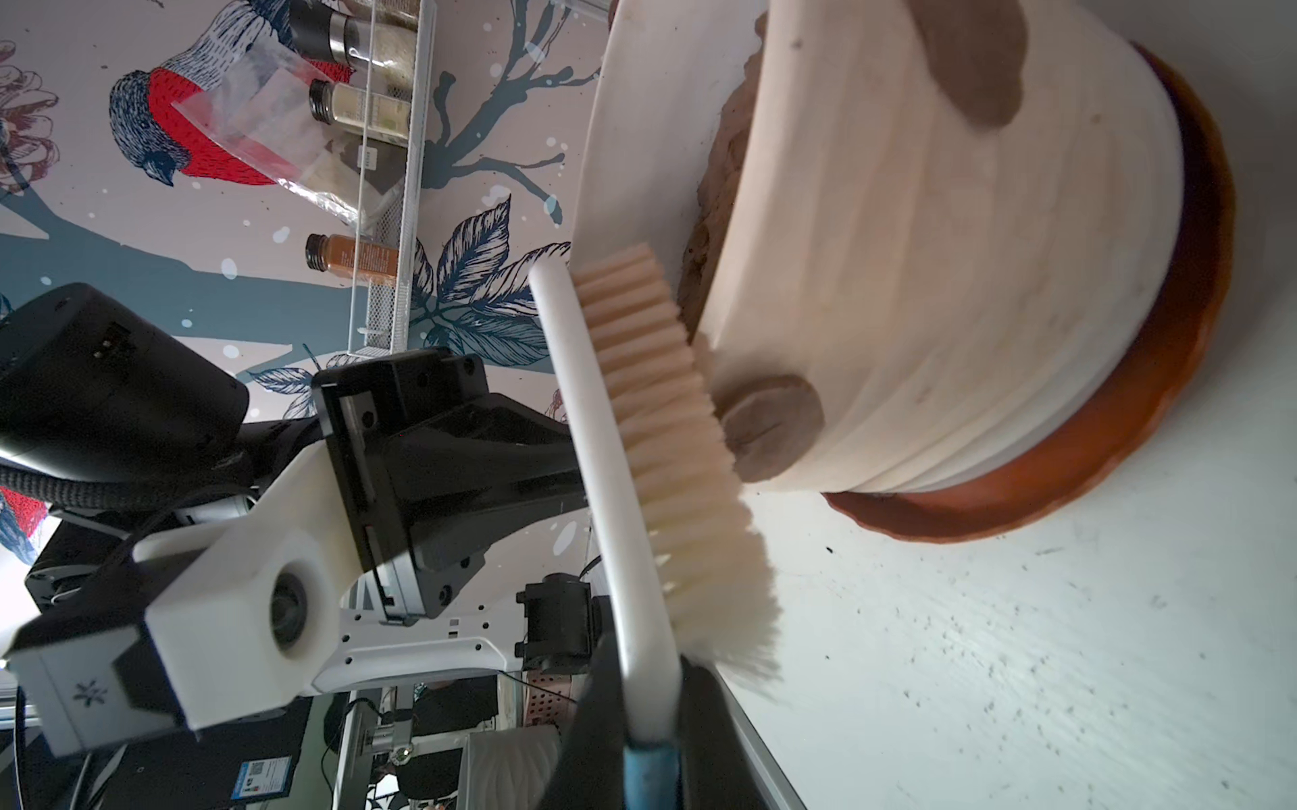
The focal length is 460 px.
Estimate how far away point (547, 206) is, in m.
0.729
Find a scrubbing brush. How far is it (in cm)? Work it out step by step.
Location: (686, 569)
Edges: (598, 534), (745, 507)
Size in pixels = sqrt((745 - 598)^2 + (534 - 507)^2) = 149 px
Real size ≈ 3.0 cm
Distance = focal length * real size / size in pixels = 460 * 3.0 / 149 = 9.3 cm
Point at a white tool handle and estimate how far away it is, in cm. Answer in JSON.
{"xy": [646, 642], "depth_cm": 7.7}
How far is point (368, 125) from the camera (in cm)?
54.6
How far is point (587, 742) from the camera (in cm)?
6.6
